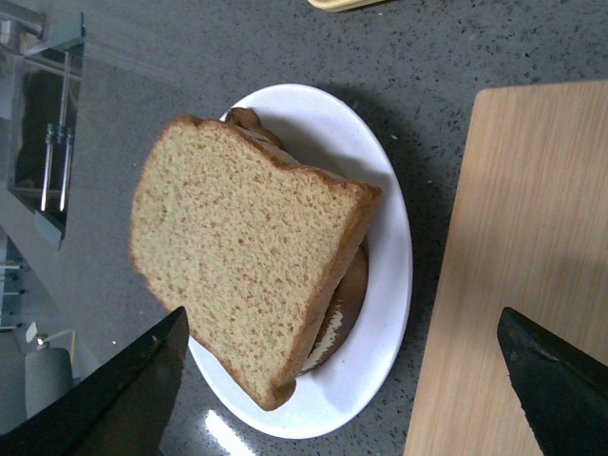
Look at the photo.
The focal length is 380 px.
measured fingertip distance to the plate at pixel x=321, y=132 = 11.5 centimetres.
